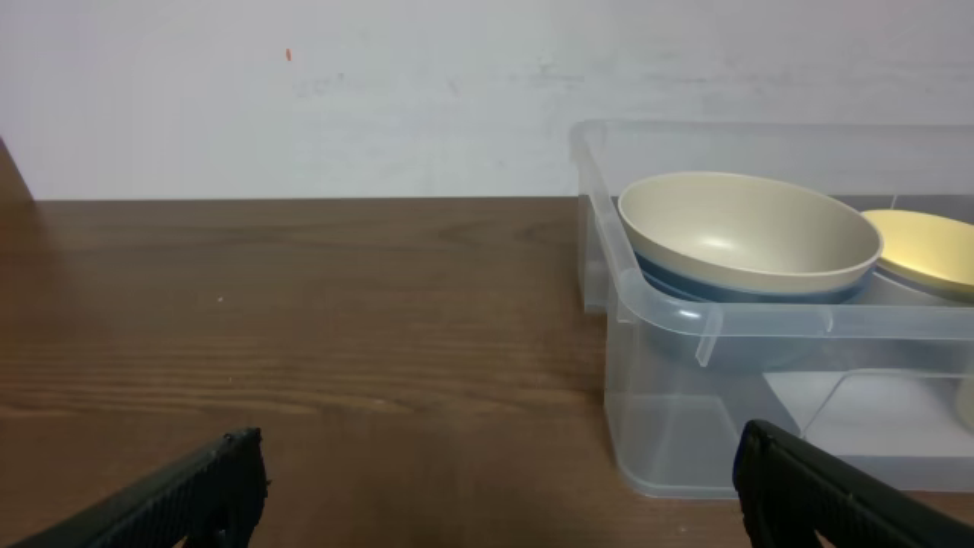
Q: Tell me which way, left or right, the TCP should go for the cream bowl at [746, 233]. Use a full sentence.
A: To reach the cream bowl at [746, 233], the hand has to go right.
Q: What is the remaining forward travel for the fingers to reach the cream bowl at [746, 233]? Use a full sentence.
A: Looking down the gripper's axis, the fingertips are behind the cream bowl at [746, 233] by 30.2 cm.
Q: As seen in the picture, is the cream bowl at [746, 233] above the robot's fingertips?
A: Yes.
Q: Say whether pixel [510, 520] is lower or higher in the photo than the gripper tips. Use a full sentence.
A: Pixel [510, 520] is lower in the photo.
